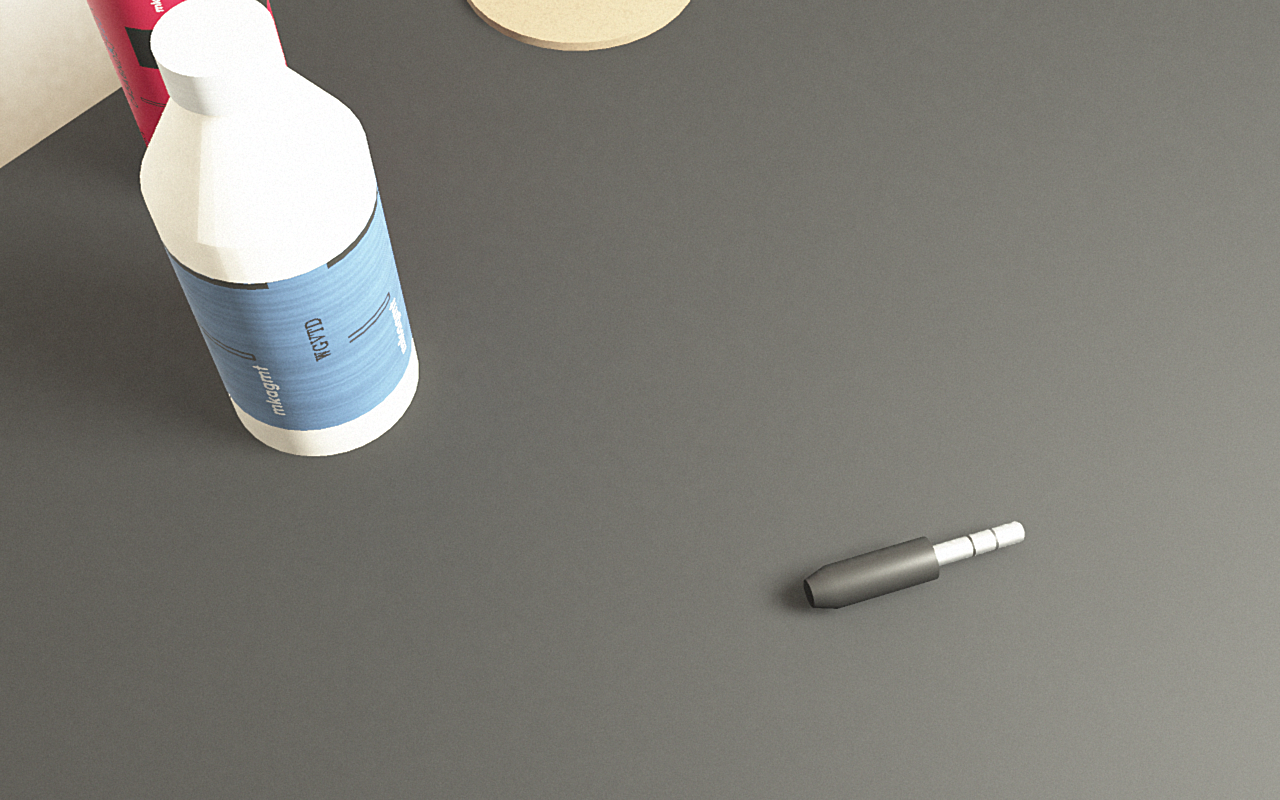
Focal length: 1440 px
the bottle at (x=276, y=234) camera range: 37.4 centimetres
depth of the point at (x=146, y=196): 38.3 centimetres
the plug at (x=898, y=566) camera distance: 42.1 centimetres
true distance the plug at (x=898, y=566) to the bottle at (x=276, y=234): 19.9 centimetres
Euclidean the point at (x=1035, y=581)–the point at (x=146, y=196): 27.7 centimetres
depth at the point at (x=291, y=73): 37.7 centimetres
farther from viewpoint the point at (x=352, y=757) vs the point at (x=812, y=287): the point at (x=812, y=287)
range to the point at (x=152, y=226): 51.4 centimetres
